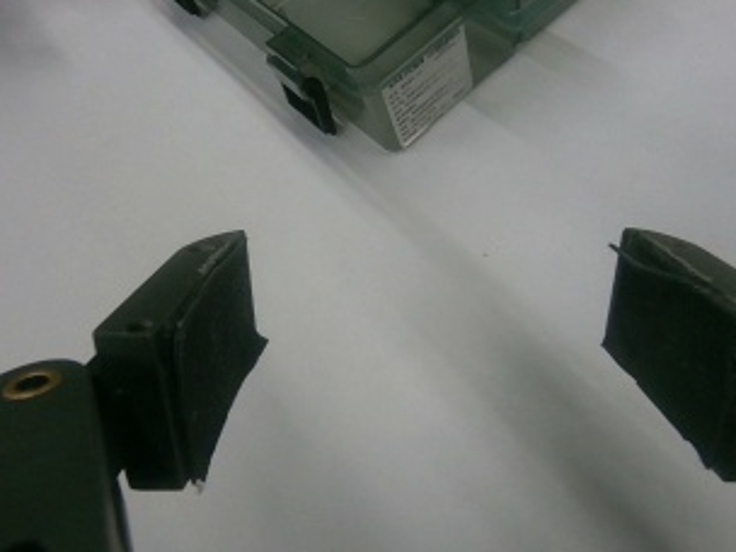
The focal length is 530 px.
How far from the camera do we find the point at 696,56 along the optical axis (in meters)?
0.170

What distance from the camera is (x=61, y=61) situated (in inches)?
11.02

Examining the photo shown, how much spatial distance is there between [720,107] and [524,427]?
0.391 feet

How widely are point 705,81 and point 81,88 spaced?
0.884 feet

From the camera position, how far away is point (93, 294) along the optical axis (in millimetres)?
195

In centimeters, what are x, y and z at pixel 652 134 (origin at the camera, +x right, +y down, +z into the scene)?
(9.0, -4.5, 16.2)

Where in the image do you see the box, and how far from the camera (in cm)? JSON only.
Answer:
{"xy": [391, 47], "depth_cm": 15.3}

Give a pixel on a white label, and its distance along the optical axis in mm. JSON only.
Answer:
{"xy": [427, 95], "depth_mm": 176}

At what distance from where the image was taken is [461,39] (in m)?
0.168

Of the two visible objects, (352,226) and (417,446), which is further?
(352,226)

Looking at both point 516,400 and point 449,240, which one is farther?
point 449,240

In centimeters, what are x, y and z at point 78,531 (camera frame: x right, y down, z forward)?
(-2.7, 2.4, 5.0)

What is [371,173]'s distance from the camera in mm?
185

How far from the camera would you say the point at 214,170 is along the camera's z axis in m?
0.207

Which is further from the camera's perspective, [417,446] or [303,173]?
[303,173]

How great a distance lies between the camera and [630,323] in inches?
3.59

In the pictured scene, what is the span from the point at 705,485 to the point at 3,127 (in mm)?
321

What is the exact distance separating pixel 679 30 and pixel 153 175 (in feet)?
0.668

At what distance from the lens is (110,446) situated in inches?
2.58
